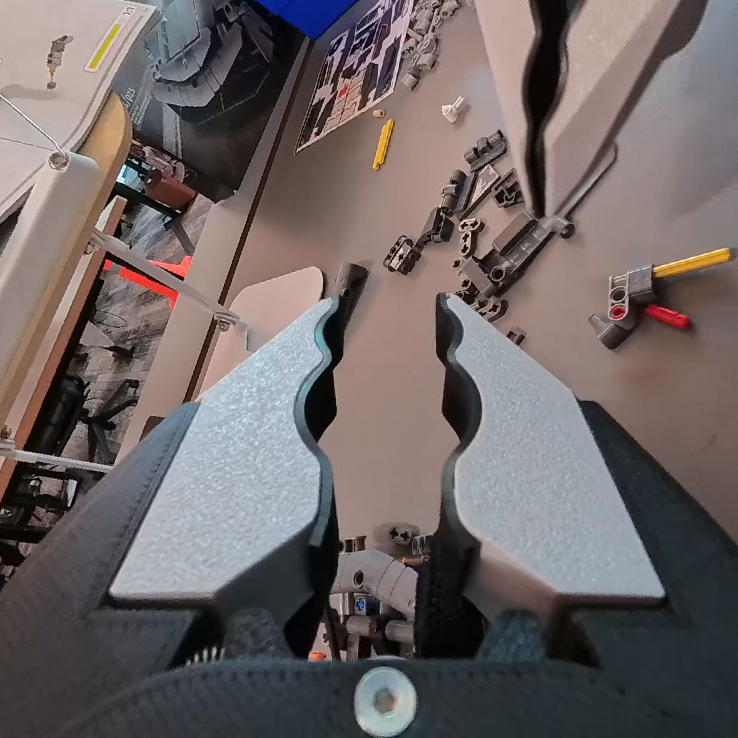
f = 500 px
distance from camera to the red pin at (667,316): 17 centimetres.
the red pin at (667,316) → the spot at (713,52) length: 12 centimetres.
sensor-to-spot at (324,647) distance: 25 centimetres.
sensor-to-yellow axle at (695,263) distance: 17 centimetres.
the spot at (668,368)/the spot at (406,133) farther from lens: The spot at (406,133).
